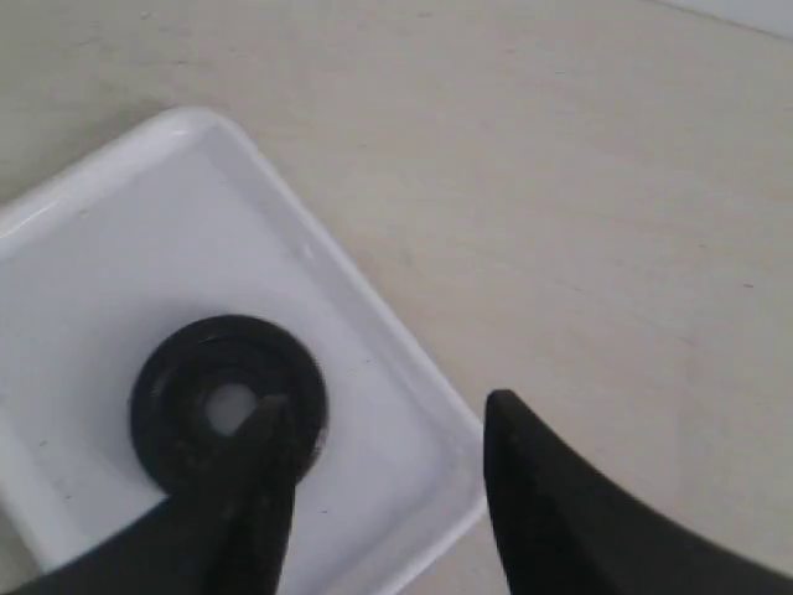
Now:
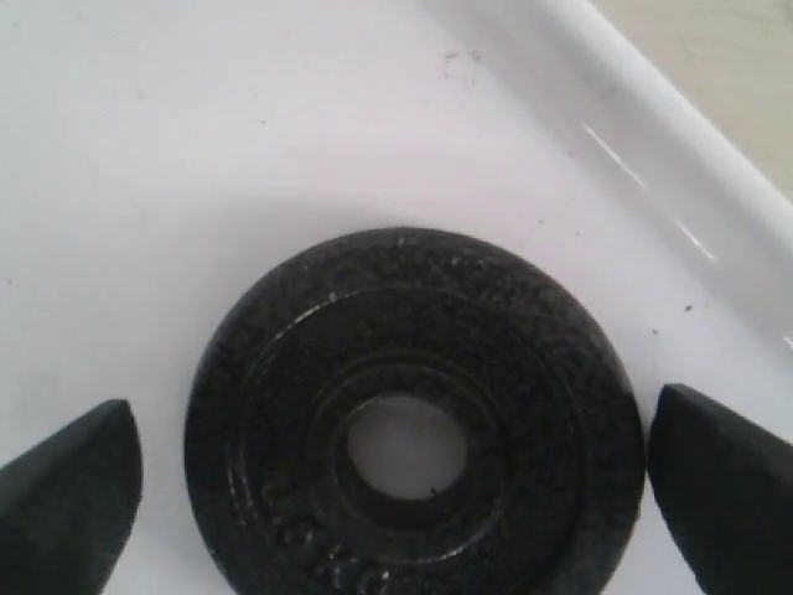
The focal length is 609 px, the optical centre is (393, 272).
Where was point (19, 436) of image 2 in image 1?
[52, 401]
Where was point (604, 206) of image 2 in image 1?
[342, 331]
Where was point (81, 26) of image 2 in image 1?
[142, 228]
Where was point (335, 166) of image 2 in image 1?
[237, 300]
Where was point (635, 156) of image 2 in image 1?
[354, 314]
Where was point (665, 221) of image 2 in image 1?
[363, 340]
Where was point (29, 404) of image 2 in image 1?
[63, 386]
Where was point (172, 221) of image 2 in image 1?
[160, 311]
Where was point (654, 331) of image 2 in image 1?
[354, 383]
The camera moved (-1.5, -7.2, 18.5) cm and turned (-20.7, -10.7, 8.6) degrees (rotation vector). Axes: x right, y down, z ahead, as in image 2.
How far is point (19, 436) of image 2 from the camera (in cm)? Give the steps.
Same point in image 1: (52, 401)
Lens distortion: small
With the camera's turn undone = (52, 401) rotated by (20.7, 10.7, -8.6) degrees = (199, 214)
Disparity in y = 214 - 436 = -222 px
Pixels from centre = 214 - 272 = -58 px
Depth = (focal length * move down - pixels from centre * move ahead) / disparity = (609 * (-7.2) - (-58) * 18.5) / (-222) = (-4384.8 - (-1073)) / (-222) = -3311.8 / (-222) = 14.9 cm
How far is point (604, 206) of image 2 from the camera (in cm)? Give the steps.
Same point in image 1: (342, 331)
Lens distortion: small
With the camera's turn undone = (342, 331) rotated by (20.7, 10.7, -8.6) degrees = (450, 105)
Disparity in x = 450 - 604 = -154 px
Pixels from centre = 450 - 393 = 57 px
Depth = (focal length * move right - pixels from centre * move ahead) / disparity = (609 * (-1.5) - 57 * 18.5) / (-154) = (-913.5 - 1054.5) / (-154) = -1968 / (-154) = 12.8 cm
